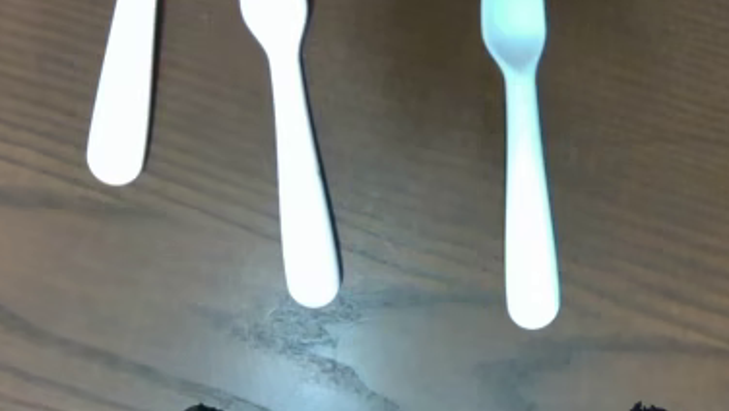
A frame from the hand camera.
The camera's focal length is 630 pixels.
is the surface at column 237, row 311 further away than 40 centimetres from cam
No.

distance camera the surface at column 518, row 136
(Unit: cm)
Around 25.3 centimetres.

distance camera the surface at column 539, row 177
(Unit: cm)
I'd say 25.4 centimetres.

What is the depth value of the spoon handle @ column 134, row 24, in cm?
Around 25.7 centimetres.

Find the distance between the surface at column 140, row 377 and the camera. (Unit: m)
Approximately 0.276 metres.

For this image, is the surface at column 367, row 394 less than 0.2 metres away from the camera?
No.

